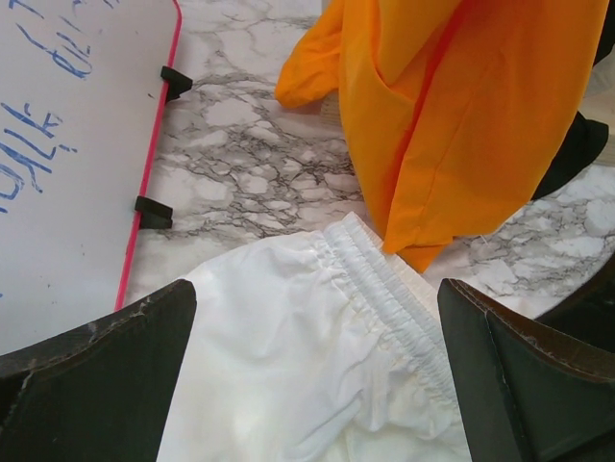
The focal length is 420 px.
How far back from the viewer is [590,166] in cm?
51.8

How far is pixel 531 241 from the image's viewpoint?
1.461 ft

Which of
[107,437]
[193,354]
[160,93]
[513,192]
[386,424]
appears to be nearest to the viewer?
[107,437]

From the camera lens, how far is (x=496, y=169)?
0.972 feet

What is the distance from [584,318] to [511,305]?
15.9 centimetres

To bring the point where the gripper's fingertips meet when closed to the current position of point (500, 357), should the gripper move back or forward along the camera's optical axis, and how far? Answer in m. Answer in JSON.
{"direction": "back", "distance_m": 0.056}

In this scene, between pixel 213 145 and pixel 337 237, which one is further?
pixel 213 145

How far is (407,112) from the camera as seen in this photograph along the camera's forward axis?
0.276m

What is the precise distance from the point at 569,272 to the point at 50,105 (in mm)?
509

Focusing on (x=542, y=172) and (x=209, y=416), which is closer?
(x=542, y=172)

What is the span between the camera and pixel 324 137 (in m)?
0.471

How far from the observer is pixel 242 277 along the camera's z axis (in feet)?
1.091

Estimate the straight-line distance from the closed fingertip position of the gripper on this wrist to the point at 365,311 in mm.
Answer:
158

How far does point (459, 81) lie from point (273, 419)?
0.264 m

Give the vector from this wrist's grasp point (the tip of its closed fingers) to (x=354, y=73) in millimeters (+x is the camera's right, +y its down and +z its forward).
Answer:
(25, -119, 111)

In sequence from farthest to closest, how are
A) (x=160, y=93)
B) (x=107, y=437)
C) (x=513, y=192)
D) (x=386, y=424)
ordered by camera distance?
(x=160, y=93), (x=513, y=192), (x=386, y=424), (x=107, y=437)

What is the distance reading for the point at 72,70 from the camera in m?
0.341

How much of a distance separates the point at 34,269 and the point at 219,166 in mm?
196

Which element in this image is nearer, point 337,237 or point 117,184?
point 337,237

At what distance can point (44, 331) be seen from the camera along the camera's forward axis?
0.927 ft

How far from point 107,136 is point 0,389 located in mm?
330

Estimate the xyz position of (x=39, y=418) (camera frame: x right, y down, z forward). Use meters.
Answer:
(-0.045, 0.032, 0.073)

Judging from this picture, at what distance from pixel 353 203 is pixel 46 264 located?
270 mm

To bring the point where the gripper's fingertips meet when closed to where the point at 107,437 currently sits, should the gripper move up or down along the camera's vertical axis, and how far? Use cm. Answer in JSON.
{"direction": "down", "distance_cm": 2.4}

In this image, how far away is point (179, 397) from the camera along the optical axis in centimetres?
32.2

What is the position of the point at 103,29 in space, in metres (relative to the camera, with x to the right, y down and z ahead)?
(-0.177, -0.176, 0.376)

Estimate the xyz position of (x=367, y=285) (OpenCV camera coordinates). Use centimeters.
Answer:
(4.4, 4.0, 30.0)
